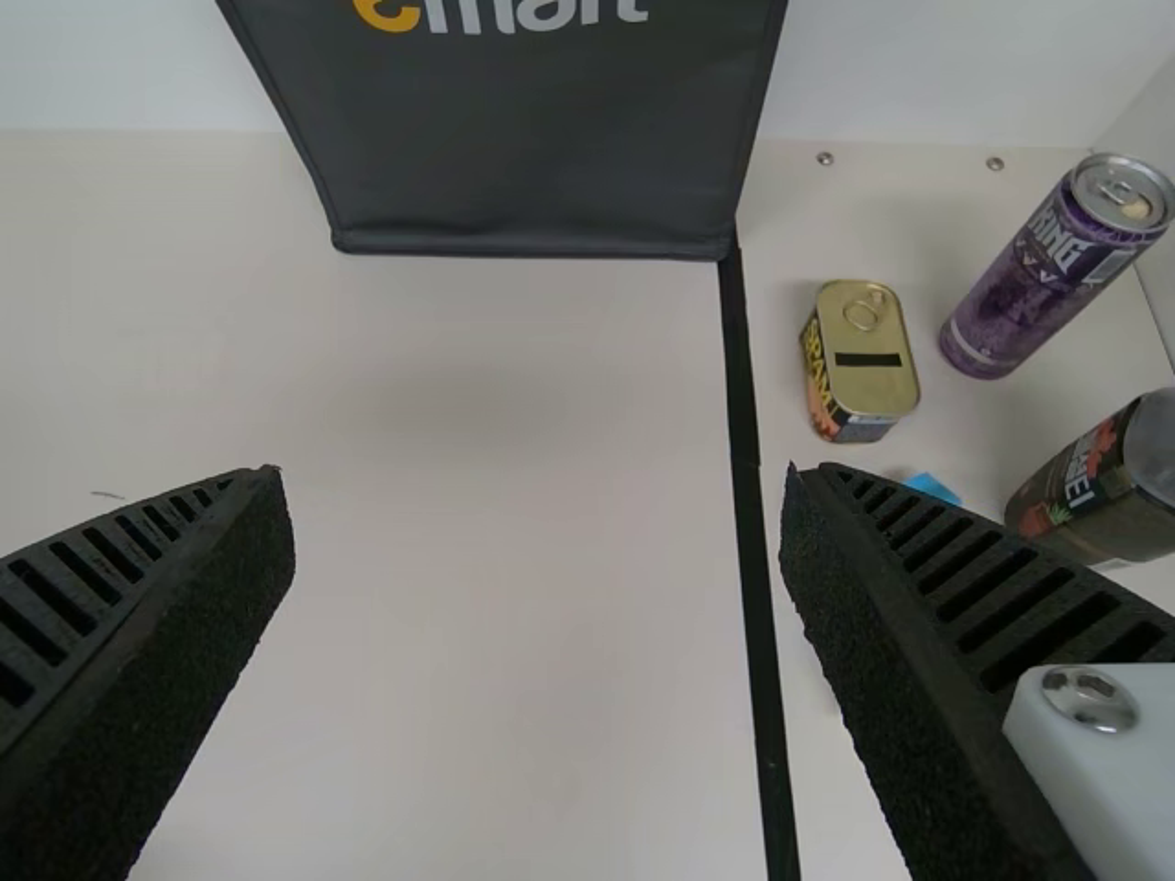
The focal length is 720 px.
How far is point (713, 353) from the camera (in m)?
0.510
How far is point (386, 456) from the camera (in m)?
0.473
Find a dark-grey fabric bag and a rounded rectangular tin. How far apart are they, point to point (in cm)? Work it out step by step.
Dark-grey fabric bag: pixel (533, 158), depth: about 46.3 cm
Rounded rectangular tin: pixel (860, 360), depth: about 45.6 cm
Difference in the image plane: about 24.6 cm
Depth difference = 46.3 - 45.6 = 0.7 cm
Distance = sqrt(difference in the image plane^2 + depth difference^2) = sqrt(24.6^2 + 0.7^2) = 24.6 cm
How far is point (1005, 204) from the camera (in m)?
0.578
